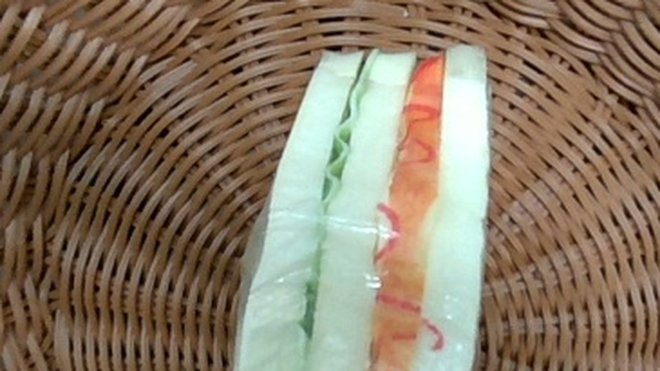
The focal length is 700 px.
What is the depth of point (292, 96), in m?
0.219
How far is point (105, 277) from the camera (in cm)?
23.0
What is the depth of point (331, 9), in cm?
21.6
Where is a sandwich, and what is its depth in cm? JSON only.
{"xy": [364, 339], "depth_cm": 13.5}
